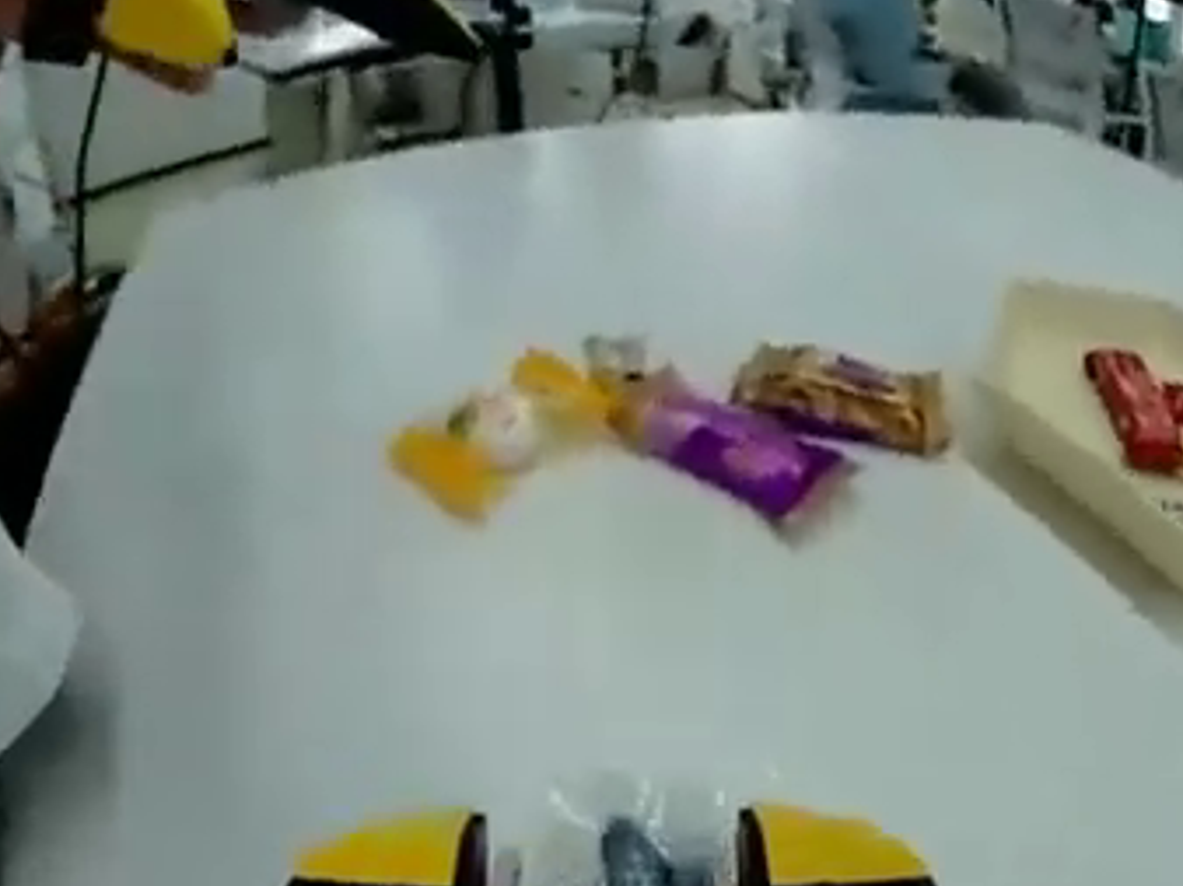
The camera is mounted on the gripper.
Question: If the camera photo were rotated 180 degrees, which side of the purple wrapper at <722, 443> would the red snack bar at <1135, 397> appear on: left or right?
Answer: left

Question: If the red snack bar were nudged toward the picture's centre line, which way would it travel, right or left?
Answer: left

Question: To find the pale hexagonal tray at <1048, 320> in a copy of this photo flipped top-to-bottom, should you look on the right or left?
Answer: right

